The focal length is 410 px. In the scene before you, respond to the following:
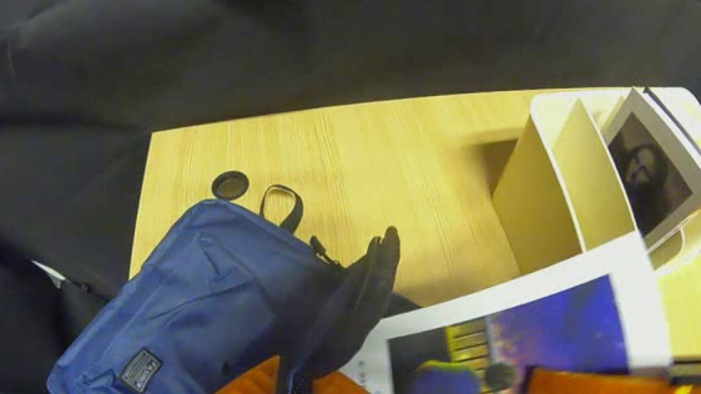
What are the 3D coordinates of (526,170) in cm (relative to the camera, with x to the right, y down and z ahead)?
(22.1, -3.6, 46.4)

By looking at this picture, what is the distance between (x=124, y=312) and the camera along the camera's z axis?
33.5 centimetres

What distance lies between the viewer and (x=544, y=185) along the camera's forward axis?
0.429 meters

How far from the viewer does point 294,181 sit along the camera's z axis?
0.593 m

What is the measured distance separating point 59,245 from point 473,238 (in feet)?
2.490

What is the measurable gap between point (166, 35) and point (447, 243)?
481 mm

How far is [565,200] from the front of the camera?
0.390 meters

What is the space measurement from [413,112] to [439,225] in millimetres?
239

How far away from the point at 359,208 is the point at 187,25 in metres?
0.362

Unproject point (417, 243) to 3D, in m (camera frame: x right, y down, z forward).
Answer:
(0.092, 0.071, 0.533)

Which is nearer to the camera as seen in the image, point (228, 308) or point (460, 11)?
point (228, 308)

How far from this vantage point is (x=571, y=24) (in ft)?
1.660

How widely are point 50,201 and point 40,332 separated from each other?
0.949ft

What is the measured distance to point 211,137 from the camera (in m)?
0.646

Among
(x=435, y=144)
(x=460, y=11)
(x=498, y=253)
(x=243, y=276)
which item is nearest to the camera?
(x=243, y=276)

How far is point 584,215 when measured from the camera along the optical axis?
1.619ft

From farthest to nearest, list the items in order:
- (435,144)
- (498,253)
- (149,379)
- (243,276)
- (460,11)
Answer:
1. (435,144)
2. (498,253)
3. (460,11)
4. (243,276)
5. (149,379)

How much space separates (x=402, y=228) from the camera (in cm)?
54.7

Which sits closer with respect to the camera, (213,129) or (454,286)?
(454,286)

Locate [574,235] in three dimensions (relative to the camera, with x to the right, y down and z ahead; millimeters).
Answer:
(241, 45, 378)

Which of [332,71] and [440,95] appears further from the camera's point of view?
[440,95]

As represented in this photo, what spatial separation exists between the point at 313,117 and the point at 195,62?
0.774 ft

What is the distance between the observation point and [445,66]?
0.590m
